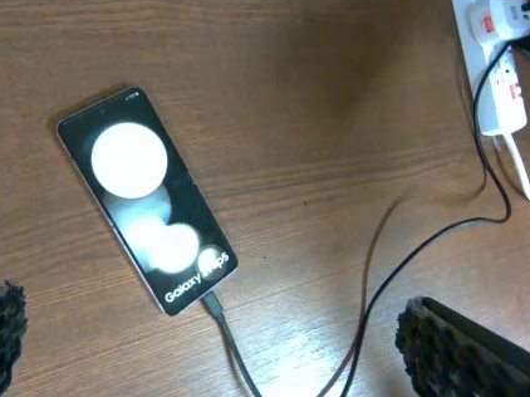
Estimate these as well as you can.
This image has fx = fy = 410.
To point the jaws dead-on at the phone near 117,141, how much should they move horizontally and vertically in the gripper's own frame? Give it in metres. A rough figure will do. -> 0.08m to the left / 0.04m down.
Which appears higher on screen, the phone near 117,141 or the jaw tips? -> The phone near 117,141.
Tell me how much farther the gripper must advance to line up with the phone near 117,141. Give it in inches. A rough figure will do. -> About 8in.
